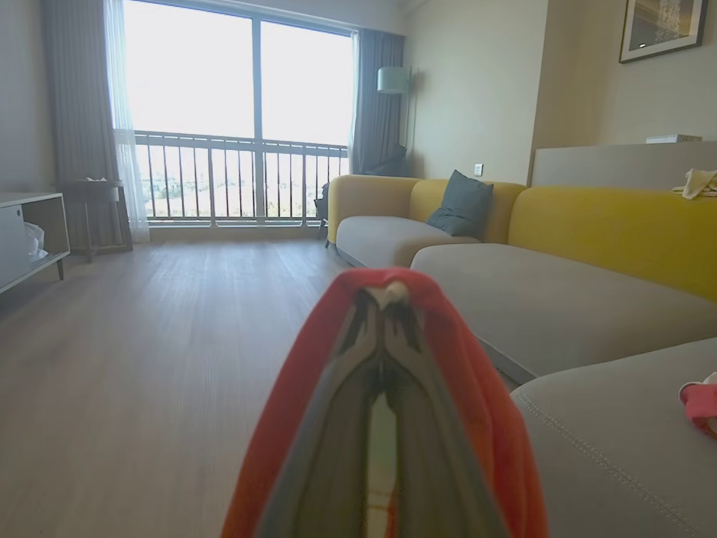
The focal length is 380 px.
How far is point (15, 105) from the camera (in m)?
2.085
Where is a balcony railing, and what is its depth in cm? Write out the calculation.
Position in the image: (233, 171)
Opposite edges: (236, 221), (242, 138)
Apparent size = √((242 - 236)² + (221 - 138)²) = 83 px
Actual size ≈ 73.3 cm
Distance = focal length · actual size / apparent size = 380 · 73.3 / 83 = 335.6 cm
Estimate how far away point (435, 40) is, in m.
3.146
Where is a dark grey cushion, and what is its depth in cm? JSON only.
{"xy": [465, 203], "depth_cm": 210.5}
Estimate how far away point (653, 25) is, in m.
1.799
